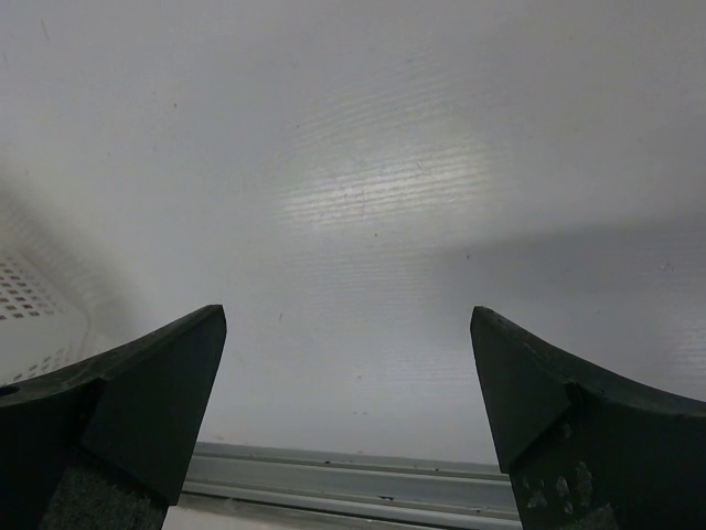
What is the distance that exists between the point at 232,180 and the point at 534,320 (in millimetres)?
226

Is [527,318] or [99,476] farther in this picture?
[527,318]

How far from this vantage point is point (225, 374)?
0.355 meters

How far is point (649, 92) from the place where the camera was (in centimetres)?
20.7

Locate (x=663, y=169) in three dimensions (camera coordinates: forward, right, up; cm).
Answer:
(21.1, 14.8, 4.5)

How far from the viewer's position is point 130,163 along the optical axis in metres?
0.356

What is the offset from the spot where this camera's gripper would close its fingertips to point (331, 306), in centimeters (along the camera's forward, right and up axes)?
(15.2, -1.6, -1.2)

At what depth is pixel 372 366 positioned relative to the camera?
0.297 m

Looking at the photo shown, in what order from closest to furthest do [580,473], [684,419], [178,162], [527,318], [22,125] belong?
[684,419], [580,473], [527,318], [178,162], [22,125]

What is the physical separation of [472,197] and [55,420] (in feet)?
0.730

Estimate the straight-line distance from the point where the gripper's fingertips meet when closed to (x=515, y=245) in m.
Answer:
0.136

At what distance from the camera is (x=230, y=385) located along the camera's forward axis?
0.355 meters

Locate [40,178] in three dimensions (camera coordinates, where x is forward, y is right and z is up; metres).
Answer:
(0.407, -0.307, 0.079)

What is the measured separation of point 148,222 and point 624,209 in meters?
0.343

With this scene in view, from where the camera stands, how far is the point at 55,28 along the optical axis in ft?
1.195

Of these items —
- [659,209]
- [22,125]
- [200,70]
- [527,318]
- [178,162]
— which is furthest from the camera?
[22,125]

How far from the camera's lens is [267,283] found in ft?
1.051

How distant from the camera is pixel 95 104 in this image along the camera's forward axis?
0.361m

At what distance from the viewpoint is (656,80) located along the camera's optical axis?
8.09 inches

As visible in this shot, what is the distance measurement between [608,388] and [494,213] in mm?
178

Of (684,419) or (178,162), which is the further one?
(178,162)

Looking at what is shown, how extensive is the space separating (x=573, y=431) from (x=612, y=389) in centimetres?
1.0

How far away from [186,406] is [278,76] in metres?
0.235

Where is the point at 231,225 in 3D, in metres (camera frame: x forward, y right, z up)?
(0.325, -0.099, 0.027)

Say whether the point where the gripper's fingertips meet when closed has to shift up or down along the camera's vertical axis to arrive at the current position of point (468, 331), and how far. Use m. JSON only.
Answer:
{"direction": "down", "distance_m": 0.024}

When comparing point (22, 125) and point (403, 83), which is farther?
point (22, 125)

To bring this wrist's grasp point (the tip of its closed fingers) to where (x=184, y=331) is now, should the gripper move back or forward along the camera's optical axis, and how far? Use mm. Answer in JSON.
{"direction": "back", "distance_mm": 32}
